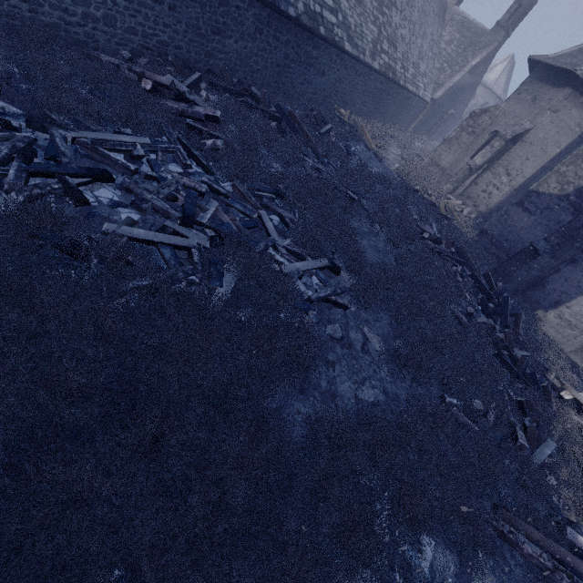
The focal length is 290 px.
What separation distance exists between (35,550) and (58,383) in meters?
1.30

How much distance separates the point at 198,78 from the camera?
9.00 meters

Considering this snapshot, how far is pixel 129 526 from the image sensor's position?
2494 millimetres

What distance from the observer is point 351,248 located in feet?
24.3

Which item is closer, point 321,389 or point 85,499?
point 85,499

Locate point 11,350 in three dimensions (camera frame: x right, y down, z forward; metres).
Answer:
(-2.68, 0.56, 2.79)

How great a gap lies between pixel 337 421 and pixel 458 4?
3917cm

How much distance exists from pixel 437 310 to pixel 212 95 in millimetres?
9678

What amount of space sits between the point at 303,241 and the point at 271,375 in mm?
3350

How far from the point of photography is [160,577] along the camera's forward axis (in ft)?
8.05

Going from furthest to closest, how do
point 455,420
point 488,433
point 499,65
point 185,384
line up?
point 499,65 > point 488,433 > point 455,420 > point 185,384

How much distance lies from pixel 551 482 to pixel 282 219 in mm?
7379

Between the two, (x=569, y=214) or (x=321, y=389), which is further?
(x=569, y=214)

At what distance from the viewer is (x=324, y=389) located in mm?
4703

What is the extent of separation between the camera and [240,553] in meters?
2.80

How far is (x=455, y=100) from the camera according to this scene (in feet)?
95.2

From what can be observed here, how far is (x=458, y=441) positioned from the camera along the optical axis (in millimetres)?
5141

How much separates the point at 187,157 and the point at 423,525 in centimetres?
781

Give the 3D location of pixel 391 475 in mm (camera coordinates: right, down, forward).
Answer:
(1417, 2607, 4141)

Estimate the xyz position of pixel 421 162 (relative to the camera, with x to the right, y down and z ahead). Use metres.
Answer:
(9.41, -9.34, 21.12)

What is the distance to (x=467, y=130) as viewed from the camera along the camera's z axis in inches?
709

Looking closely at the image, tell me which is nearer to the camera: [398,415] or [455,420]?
[398,415]

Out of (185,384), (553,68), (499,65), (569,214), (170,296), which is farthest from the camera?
(499,65)
